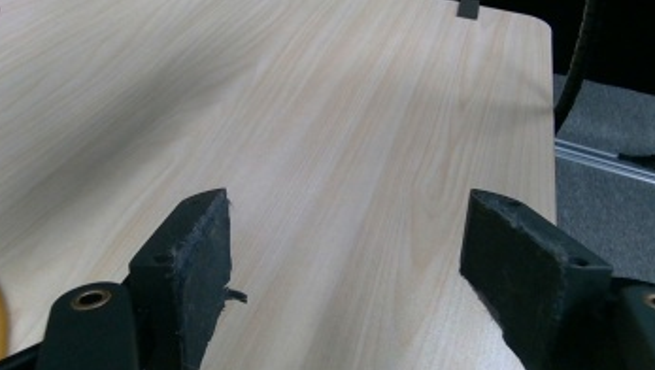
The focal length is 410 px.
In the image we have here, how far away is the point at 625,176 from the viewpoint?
1.283m

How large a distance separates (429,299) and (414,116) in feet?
0.492

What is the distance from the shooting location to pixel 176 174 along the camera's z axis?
248 millimetres

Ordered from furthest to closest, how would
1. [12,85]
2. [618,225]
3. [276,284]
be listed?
1. [618,225]
2. [12,85]
3. [276,284]

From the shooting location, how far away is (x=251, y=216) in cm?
23.1

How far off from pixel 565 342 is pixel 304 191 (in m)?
0.184

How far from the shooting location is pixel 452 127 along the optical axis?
300 millimetres

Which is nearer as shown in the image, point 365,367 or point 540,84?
point 365,367

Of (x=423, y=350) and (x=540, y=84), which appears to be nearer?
(x=423, y=350)

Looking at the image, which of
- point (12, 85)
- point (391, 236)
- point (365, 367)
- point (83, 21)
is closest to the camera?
point (365, 367)

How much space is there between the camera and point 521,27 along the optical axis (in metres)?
0.423

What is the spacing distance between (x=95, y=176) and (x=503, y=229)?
237 millimetres

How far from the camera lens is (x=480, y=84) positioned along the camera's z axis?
1.130ft

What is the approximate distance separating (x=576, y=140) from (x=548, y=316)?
1.539 m

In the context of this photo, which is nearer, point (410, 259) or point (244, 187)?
point (410, 259)

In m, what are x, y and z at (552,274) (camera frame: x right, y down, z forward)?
(0.039, 0.016, 0.072)

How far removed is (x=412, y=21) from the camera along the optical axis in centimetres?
41.4

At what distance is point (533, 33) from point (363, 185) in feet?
0.941

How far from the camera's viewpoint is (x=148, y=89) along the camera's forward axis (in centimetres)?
30.7

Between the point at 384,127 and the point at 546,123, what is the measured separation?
0.124 meters

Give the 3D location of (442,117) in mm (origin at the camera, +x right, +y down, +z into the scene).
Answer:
(85, -50, 308)

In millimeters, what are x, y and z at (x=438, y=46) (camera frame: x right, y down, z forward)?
(102, -128, 383)

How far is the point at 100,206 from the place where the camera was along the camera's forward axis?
0.745ft
